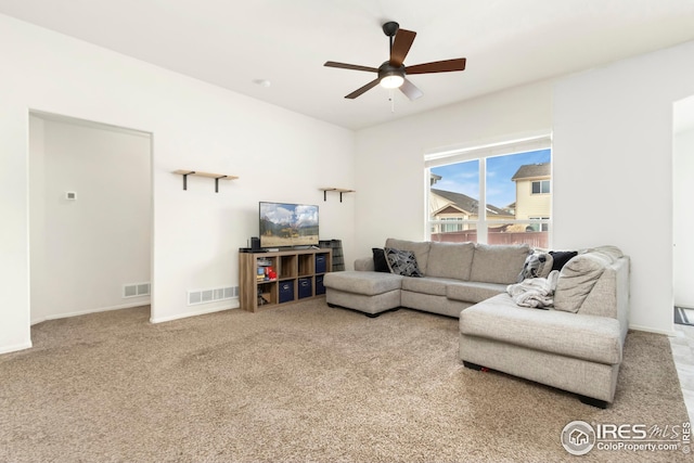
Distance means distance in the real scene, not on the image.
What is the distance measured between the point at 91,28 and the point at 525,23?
388 centimetres

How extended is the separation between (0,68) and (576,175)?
18.8 ft

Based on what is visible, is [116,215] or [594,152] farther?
[116,215]

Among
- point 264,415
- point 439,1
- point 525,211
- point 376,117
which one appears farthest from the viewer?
point 376,117

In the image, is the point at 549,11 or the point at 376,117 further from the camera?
the point at 376,117

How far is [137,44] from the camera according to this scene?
10.7 ft

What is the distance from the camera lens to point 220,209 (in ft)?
14.2

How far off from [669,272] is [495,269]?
1.58 m

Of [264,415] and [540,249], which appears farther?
[540,249]

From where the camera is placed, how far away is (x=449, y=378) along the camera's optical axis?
2.31m

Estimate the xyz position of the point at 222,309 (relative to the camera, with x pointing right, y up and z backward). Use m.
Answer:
(-1.63, -1.02, -4.30)

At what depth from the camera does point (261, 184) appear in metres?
4.74

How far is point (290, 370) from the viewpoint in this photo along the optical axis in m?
2.44

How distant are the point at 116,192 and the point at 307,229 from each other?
2635mm

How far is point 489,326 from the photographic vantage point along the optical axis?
229 centimetres

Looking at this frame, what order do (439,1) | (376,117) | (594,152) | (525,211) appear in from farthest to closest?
(376,117) > (525,211) > (594,152) > (439,1)

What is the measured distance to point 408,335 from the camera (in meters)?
3.26

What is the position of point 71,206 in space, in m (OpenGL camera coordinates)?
(-3.46, 0.31, -4.11)

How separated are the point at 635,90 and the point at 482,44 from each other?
1.73 m

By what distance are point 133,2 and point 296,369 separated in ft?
10.4

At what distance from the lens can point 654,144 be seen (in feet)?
10.8

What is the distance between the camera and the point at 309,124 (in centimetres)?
537

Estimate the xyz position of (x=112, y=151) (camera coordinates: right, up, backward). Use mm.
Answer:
(-3181, 1087, -4449)
